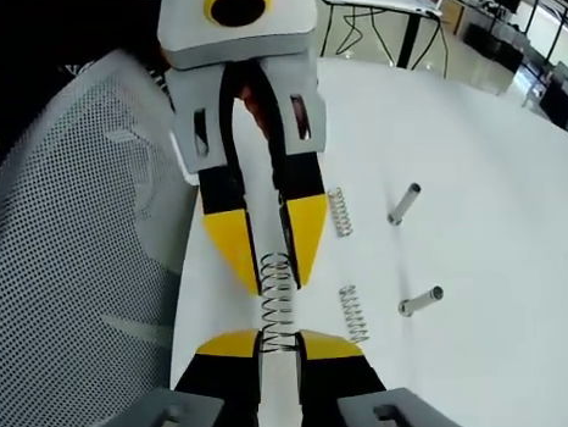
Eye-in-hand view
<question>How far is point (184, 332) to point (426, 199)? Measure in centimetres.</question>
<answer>31.6 centimetres.</answer>
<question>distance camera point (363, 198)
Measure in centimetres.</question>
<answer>29.4 centimetres.</answer>
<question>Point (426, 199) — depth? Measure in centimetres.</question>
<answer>30.1 centimetres.</answer>
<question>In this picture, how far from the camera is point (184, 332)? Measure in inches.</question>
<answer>7.9 inches.</answer>
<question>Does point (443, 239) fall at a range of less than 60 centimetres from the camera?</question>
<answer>Yes.</answer>
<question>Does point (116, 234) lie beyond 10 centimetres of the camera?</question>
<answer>Yes.</answer>
